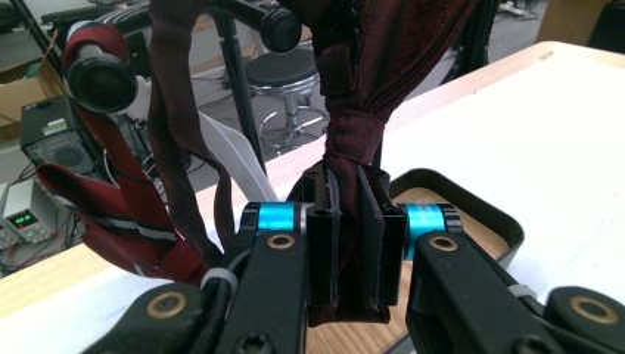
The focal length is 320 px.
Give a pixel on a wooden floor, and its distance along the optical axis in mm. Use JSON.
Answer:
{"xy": [484, 232], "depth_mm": 243}

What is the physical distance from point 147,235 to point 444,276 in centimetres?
11.5

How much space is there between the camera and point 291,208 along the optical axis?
0.08 metres

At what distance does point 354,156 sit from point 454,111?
1.159 ft

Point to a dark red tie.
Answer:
(354, 89)

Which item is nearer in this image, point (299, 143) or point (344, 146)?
point (344, 146)

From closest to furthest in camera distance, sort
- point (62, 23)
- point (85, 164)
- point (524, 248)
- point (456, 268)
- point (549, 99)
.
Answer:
point (456, 268) → point (524, 248) → point (549, 99) → point (85, 164) → point (62, 23)

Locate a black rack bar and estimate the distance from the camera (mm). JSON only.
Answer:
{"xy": [276, 24], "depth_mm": 89}

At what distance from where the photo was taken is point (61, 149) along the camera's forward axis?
110.2 centimetres

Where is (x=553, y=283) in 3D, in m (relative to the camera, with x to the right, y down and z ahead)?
(0.164, 0.073, 0.217)

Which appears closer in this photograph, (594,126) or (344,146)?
(344,146)

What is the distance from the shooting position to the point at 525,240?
245 mm

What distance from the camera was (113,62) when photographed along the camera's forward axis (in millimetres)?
73

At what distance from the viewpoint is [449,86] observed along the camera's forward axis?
0.48 meters

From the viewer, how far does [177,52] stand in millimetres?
88

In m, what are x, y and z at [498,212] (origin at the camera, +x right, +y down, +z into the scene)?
(0.135, 0.026, 0.232)

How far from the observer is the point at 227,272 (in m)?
0.07

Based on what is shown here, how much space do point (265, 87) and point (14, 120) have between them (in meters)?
1.61

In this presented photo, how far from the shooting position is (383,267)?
0.263ft

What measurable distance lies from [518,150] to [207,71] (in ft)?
7.69
